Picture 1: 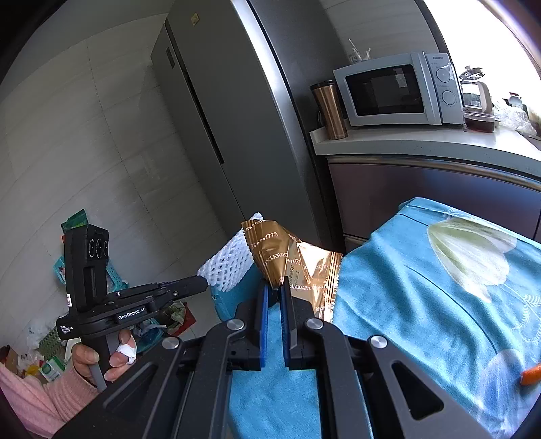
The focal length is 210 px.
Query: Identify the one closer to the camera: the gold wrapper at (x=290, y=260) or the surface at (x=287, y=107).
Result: gold wrapper at (x=290, y=260)
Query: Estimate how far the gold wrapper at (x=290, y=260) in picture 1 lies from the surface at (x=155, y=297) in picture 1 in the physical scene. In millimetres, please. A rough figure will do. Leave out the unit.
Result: 135
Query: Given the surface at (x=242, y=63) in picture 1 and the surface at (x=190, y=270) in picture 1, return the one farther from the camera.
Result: surface at (x=190, y=270) in picture 1
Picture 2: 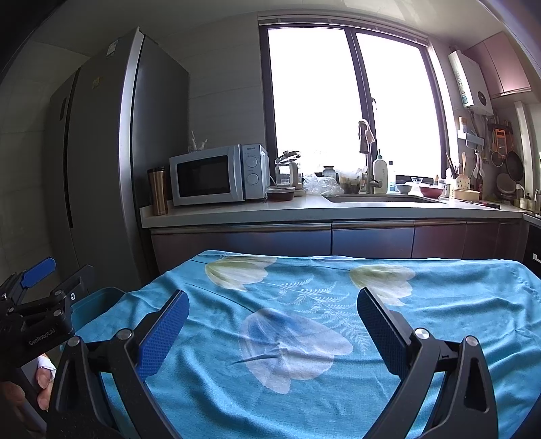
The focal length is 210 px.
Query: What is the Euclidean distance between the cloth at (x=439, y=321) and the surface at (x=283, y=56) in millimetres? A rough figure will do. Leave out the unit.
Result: 1637
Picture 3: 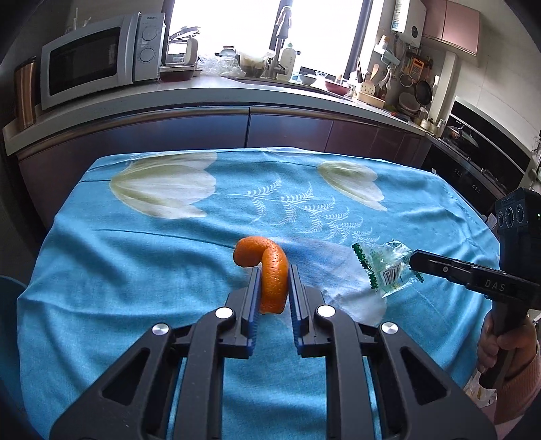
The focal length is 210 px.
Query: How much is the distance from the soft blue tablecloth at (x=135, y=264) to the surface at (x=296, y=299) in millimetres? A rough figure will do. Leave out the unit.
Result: 145
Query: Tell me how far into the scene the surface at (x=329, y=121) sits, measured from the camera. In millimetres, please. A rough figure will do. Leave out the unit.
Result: 679
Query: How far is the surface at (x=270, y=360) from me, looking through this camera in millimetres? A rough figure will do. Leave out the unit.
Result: 123
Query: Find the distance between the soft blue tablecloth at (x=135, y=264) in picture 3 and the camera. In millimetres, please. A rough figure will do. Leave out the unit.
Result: 153
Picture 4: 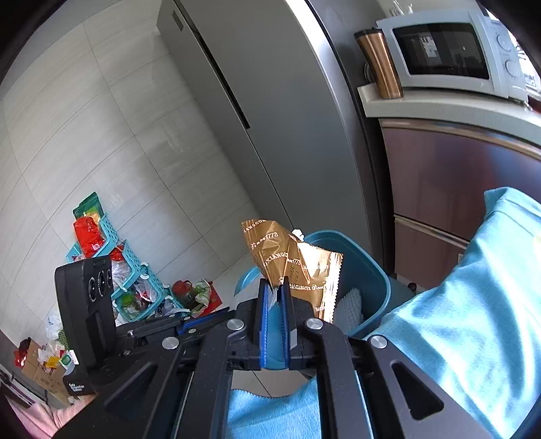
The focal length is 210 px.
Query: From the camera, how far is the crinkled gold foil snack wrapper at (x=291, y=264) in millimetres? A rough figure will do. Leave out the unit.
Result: 128
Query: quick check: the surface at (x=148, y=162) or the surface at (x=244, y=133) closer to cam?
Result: surface at (x=244, y=133)
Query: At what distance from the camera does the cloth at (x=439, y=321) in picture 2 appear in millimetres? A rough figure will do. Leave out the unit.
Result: 208
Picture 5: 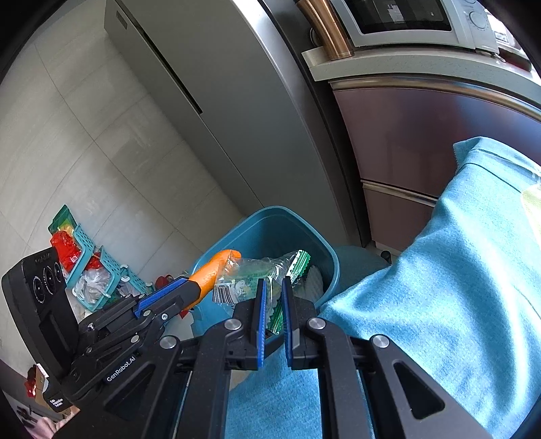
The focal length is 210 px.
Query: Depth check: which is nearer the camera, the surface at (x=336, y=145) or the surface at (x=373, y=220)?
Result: surface at (x=336, y=145)
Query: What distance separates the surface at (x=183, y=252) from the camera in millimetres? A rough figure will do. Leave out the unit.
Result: 1335
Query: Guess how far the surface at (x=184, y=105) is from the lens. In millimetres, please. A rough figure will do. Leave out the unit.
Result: 730
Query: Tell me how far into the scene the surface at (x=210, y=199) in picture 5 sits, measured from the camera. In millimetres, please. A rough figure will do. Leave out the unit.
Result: 1346
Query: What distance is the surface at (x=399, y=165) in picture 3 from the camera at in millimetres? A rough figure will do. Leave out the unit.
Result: 437
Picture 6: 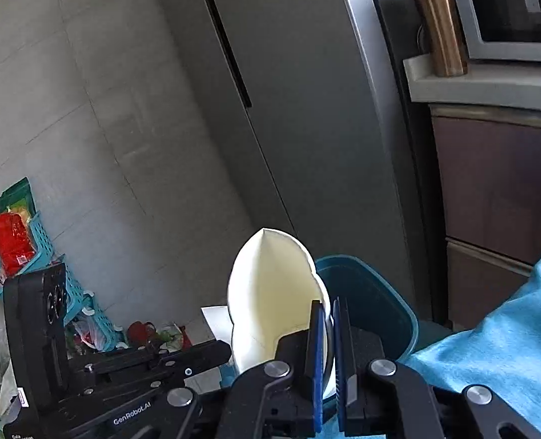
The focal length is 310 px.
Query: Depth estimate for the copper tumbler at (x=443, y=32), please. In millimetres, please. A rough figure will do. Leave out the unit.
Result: 418
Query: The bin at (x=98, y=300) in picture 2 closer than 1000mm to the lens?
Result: Yep.
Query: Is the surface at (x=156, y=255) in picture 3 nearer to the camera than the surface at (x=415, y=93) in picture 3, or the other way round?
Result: surface at (x=156, y=255) in picture 3
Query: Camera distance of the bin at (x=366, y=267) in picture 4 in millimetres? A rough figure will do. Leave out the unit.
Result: 263
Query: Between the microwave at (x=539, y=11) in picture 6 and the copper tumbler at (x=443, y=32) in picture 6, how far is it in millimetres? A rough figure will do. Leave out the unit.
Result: 225
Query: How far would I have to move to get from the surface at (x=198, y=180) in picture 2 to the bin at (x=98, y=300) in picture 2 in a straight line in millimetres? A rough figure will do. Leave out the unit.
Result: 657
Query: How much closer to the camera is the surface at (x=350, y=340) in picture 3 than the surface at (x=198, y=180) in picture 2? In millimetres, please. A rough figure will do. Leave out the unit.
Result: 822
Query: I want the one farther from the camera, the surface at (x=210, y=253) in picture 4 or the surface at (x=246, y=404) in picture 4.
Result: surface at (x=210, y=253) in picture 4
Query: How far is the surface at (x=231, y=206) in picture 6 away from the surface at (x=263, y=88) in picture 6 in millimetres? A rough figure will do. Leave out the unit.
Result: 747
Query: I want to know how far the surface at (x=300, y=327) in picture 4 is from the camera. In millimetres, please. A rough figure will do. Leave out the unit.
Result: 78
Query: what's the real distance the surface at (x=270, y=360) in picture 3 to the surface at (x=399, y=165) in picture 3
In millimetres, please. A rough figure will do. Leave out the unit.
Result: 506
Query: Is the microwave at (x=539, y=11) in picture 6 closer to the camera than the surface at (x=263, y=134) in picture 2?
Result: Yep.
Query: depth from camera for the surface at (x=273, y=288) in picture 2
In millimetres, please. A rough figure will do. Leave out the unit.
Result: 362
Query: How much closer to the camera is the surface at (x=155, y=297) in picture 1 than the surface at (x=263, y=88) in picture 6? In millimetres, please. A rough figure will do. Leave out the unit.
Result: 601
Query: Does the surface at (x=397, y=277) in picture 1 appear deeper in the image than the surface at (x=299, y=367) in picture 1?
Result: Yep.
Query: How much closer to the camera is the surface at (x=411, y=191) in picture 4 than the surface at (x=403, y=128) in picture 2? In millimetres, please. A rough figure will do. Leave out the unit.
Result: 651
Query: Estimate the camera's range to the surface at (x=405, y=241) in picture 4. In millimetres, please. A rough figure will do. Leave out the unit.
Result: 612
